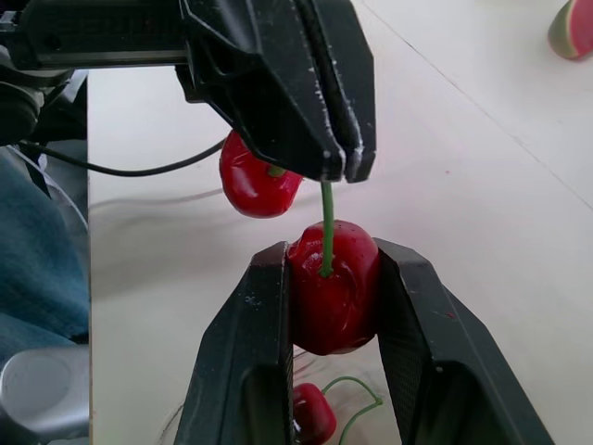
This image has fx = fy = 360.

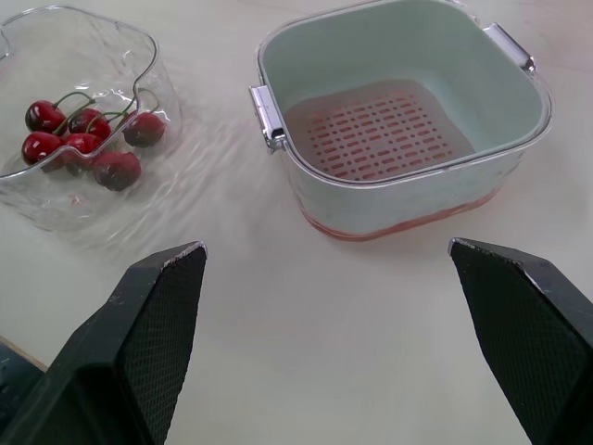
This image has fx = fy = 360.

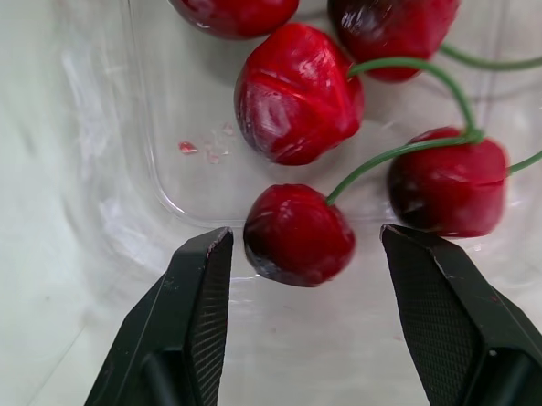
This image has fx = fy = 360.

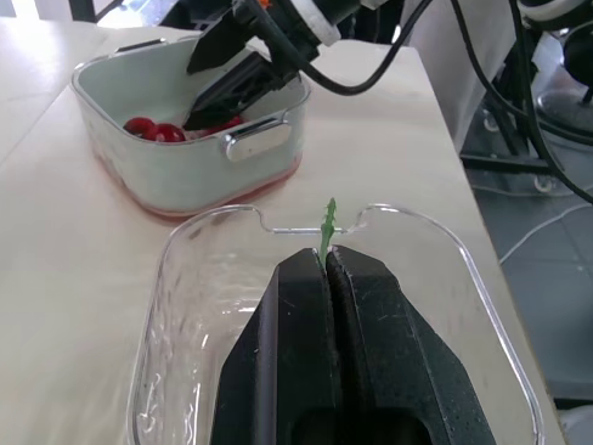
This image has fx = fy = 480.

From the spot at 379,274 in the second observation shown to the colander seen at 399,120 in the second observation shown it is 4.9 inches.
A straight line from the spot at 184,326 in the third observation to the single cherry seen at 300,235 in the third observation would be 1.6 inches long.
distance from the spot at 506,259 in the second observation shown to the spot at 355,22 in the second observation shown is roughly 9.0 inches
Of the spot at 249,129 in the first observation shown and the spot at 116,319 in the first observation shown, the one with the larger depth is the spot at 116,319 in the first observation shown.
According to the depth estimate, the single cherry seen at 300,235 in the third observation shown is 3.6 inches from the camera.
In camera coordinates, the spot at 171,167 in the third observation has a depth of 4.2 inches.
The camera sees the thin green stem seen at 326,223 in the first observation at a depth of 3.0 inches.
